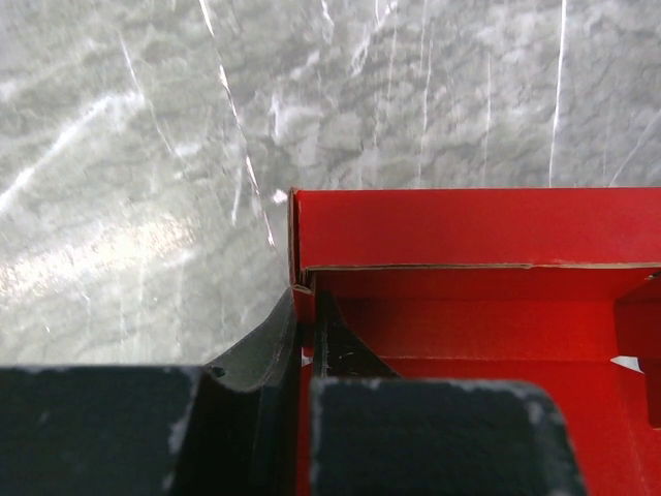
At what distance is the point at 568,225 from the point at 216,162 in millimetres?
134

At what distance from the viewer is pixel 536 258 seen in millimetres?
89

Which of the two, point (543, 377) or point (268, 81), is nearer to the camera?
point (543, 377)

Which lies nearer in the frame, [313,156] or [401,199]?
[401,199]

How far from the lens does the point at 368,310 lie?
15.7 centimetres

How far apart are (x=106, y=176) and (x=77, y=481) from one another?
0.518 ft

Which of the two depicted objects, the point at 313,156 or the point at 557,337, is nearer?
the point at 557,337

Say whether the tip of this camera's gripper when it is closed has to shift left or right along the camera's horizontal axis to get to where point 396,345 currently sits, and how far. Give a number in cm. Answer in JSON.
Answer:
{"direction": "right", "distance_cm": 3.2}

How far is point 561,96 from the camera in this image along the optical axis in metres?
0.212

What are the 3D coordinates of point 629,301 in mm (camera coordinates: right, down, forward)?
(111, 19, 148)

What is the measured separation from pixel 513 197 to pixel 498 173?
11.9 centimetres

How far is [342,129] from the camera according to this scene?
18.4 cm

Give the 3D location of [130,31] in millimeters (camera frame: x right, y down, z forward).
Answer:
(-82, -91, 165)

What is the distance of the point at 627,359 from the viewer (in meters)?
0.156

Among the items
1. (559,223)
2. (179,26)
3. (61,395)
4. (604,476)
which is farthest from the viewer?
(179,26)

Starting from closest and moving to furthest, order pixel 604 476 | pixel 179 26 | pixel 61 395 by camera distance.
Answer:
pixel 61 395 → pixel 604 476 → pixel 179 26

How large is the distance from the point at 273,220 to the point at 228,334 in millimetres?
52

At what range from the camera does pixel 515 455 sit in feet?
0.098

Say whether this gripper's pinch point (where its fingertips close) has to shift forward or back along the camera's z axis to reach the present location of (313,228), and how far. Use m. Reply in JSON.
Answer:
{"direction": "back", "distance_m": 0.060}

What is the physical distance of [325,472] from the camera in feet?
0.095

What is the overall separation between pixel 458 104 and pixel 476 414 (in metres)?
0.194

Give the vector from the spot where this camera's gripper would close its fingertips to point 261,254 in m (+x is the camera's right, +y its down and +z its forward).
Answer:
(-0.023, -0.016, 0.025)

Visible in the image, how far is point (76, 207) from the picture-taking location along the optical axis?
0.159 m

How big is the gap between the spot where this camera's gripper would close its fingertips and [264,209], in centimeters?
4.9

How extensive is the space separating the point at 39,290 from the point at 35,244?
0.059 feet

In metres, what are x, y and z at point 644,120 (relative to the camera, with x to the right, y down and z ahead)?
(0.177, -0.073, 0.225)

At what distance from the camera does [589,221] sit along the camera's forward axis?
3.63 inches
